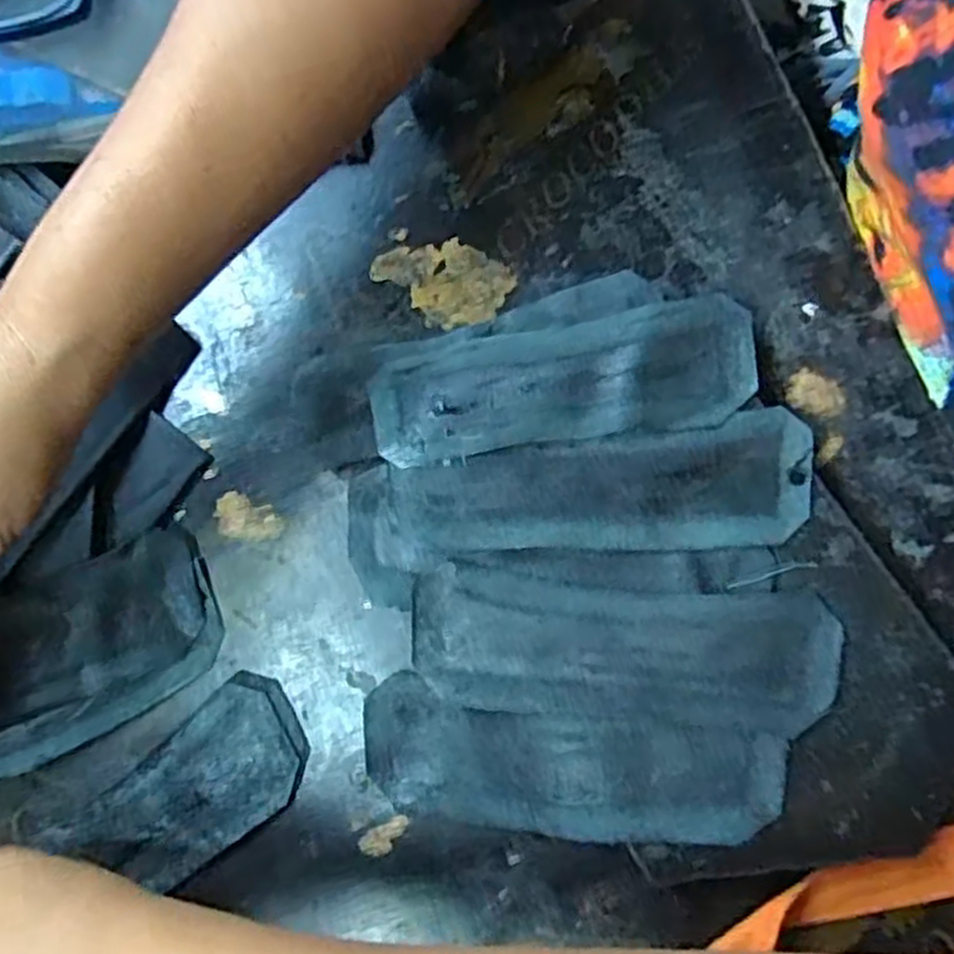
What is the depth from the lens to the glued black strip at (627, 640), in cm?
29.8
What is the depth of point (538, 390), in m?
0.312
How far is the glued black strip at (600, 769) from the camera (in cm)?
30.0
